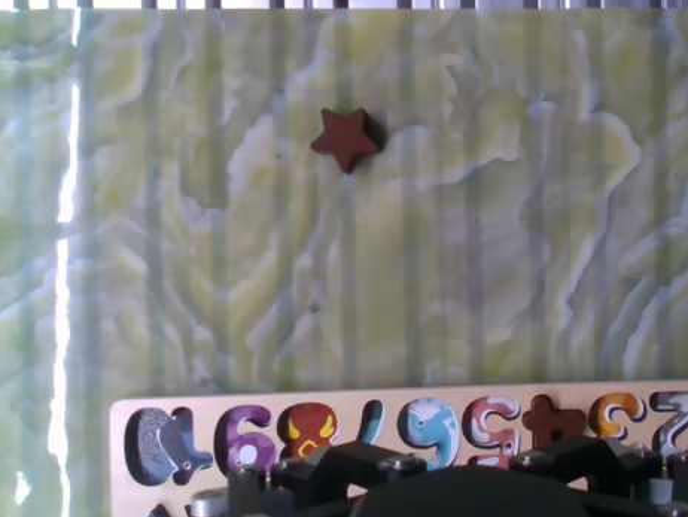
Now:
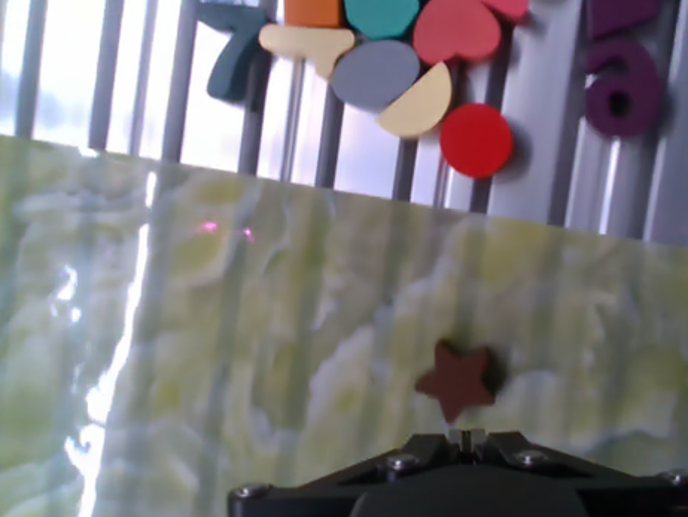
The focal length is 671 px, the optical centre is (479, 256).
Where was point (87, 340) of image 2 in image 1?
[36, 166]
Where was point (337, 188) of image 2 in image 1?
[224, 7]
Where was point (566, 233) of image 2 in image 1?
[414, 13]
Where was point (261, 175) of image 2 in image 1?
[161, 7]
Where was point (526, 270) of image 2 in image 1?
[386, 47]
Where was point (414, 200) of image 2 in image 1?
[288, 6]
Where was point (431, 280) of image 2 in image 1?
[312, 69]
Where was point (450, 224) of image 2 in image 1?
[320, 21]
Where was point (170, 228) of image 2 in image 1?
[93, 62]
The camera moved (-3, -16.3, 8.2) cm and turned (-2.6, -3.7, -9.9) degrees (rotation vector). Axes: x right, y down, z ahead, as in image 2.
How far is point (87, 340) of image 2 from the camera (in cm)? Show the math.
Match in image 1: (36, 166)
Lens distortion: small
With the camera's turn undone = (36, 166) rotated by (2.6, 3.7, 9.9) degrees = (115, 70)
Parallax in y = 70 − 340 = -270 px
Pixels from centre = 70 − 256 = -186 px
Depth = (focal length × move down − pixels from centre × move ahead) ÷ parallax = (671 × (-16.3) − (-186) × 8.2) ÷ (-270) = (-10937.3 − (-1525.2)) ÷ (-270) = -9412.1 ÷ (-270) = 34.9 cm
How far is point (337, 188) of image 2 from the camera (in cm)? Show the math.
Match in image 1: (224, 7)
Lens distortion: small
With the camera's turn undone = (224, 7) rotated by (2.6, 3.7, 9.9) degrees = (317, -59)
Parallax in y = -59 − 188 = -247 px
Pixels from centre = -59 − 256 = -315 px
Depth = (focal length × move down − pixels from centre × move ahead) ÷ parallax = (671 × (-16.3) − (-315) × 8.2) ÷ (-247) = (-10937.3 − (-2583)) ÷ (-247) = -8354.3 ÷ (-247) = 33.8 cm
